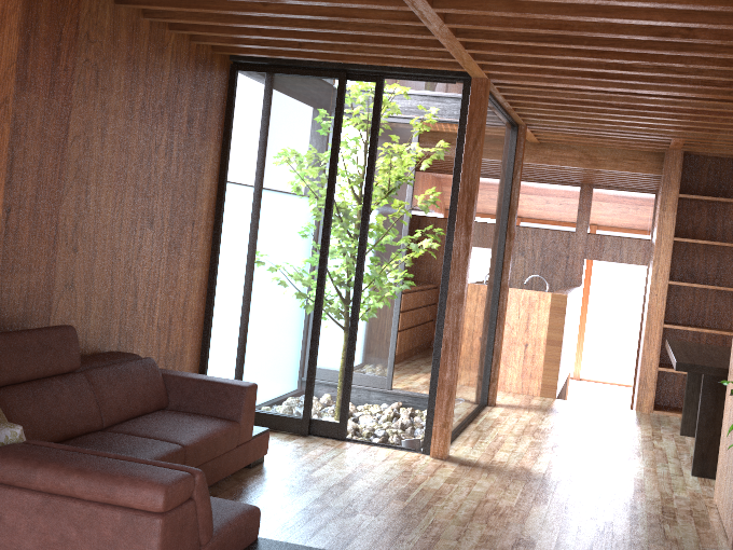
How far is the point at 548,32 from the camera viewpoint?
4.23 m

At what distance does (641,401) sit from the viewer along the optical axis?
324 inches

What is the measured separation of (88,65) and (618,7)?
8.08 ft

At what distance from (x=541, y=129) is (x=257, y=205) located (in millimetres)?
2870

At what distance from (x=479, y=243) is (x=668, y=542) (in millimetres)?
2618

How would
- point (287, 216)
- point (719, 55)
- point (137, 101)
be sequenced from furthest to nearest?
point (287, 216) → point (137, 101) → point (719, 55)

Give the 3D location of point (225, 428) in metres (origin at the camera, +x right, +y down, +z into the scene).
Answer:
(-0.68, 0.74, 4.69)

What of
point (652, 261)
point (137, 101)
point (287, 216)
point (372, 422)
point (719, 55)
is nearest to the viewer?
point (719, 55)

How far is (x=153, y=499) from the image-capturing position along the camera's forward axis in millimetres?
2720

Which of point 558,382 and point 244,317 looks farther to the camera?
point 558,382

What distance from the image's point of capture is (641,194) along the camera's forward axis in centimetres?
1066

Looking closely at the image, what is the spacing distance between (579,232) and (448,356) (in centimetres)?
552

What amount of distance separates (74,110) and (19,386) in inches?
53.4

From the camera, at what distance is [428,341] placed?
36.1 ft

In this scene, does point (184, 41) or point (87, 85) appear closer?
point (87, 85)

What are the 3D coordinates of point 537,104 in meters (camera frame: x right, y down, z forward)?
(1.19, -1.19, 6.61)

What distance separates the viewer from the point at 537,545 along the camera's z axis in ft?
14.1

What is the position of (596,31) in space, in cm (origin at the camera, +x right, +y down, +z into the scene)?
(101, -107, 413)

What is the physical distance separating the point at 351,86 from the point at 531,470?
8.50 ft

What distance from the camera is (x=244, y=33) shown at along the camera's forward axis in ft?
17.0

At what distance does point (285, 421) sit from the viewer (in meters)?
6.04

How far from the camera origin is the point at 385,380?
8.01 m

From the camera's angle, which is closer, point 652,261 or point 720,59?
point 720,59
